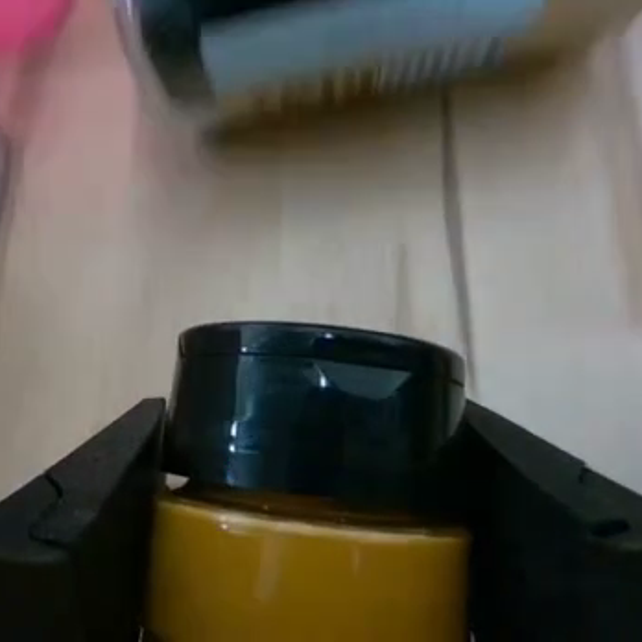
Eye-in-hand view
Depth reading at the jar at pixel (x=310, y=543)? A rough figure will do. 3 inches
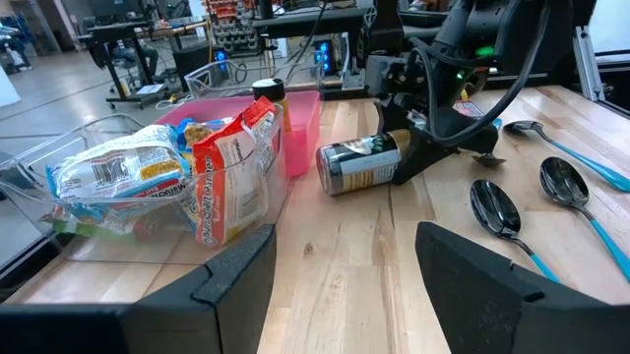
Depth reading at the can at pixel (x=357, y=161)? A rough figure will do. 14 inches
